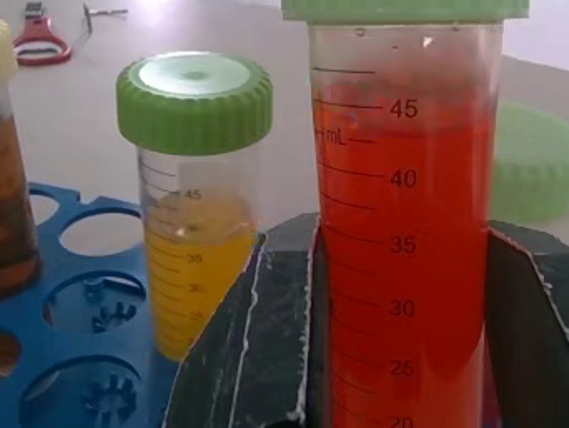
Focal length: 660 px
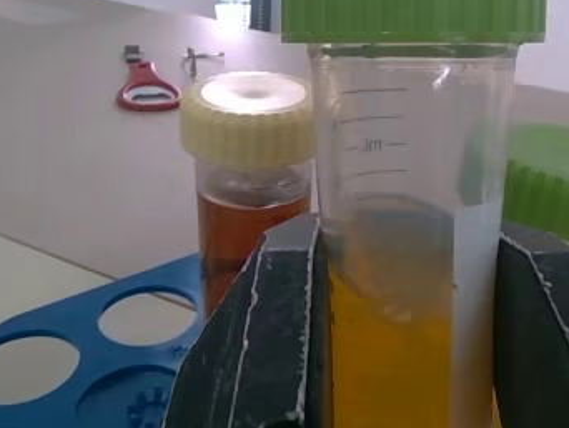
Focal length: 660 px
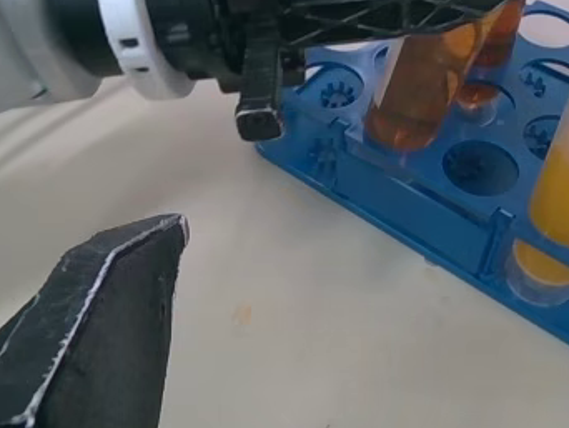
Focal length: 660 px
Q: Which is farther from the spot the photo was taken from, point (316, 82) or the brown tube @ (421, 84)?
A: point (316, 82)
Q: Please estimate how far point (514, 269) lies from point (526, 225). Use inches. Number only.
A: 1
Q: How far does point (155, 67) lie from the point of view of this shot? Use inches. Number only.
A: 8
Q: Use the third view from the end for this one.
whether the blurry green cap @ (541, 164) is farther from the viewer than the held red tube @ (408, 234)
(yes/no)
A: Yes
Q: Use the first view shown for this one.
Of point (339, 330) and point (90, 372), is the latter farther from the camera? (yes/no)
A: Yes
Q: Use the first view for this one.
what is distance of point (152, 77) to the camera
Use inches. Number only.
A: 6
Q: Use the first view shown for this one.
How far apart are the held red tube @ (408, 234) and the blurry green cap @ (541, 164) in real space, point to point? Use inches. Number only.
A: 2
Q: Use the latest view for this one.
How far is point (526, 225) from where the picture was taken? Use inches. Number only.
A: 9
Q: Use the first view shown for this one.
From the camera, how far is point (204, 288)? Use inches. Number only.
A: 7
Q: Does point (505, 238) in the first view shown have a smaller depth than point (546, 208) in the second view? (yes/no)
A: Yes
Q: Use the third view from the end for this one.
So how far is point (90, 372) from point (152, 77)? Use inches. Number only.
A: 3
